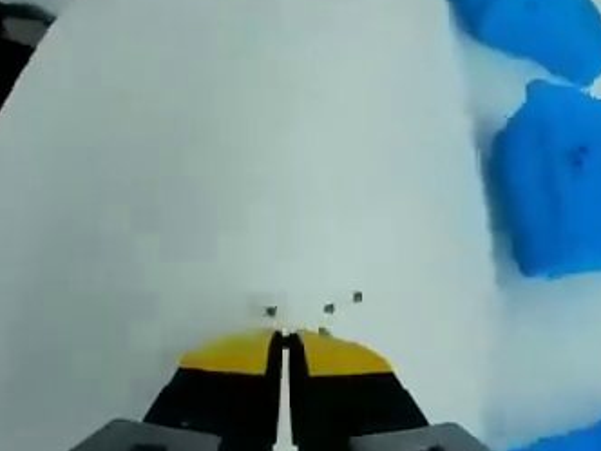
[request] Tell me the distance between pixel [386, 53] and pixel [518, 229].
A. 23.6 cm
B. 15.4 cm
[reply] B. 15.4 cm
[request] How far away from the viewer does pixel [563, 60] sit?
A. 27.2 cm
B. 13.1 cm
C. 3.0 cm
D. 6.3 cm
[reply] A. 27.2 cm
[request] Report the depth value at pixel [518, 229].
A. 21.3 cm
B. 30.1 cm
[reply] A. 21.3 cm
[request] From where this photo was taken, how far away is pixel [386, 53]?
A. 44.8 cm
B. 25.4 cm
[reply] B. 25.4 cm
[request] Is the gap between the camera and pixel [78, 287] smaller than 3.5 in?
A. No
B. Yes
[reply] A. No
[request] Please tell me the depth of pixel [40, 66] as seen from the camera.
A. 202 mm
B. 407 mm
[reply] A. 202 mm
